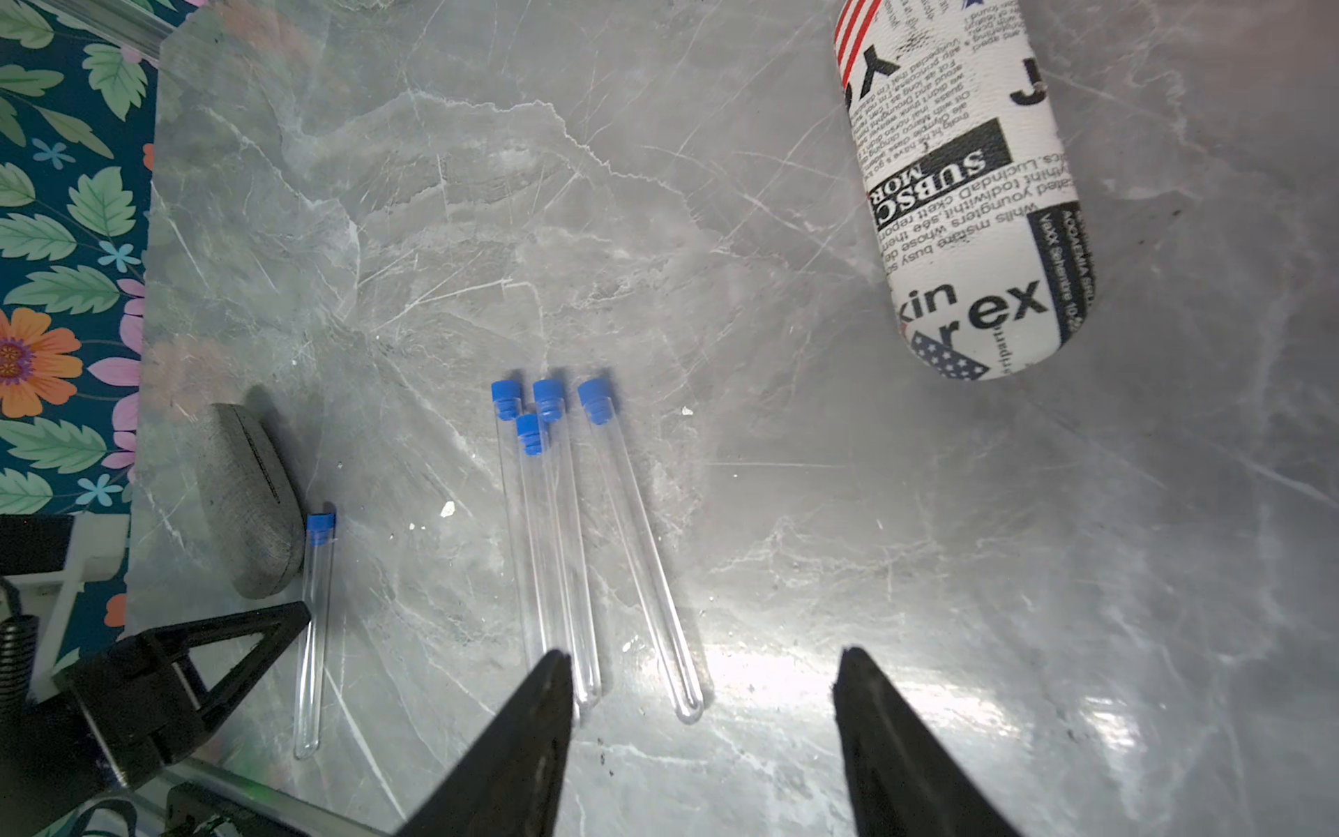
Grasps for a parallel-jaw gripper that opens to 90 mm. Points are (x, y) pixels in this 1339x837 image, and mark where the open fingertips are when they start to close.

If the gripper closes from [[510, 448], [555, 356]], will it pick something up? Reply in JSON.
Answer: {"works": false, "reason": "slips"}

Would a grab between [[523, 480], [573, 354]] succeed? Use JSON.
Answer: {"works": true}

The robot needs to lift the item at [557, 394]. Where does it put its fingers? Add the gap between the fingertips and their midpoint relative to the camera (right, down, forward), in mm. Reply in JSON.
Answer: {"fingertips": [[520, 464], [573, 367]], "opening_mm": 62, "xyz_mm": [-81, 4, 265]}

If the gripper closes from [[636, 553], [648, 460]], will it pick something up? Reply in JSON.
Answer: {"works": false, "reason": "misses"}

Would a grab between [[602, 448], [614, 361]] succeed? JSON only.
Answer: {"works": true}

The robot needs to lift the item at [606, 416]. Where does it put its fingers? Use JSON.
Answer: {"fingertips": [[575, 408], [630, 402]]}

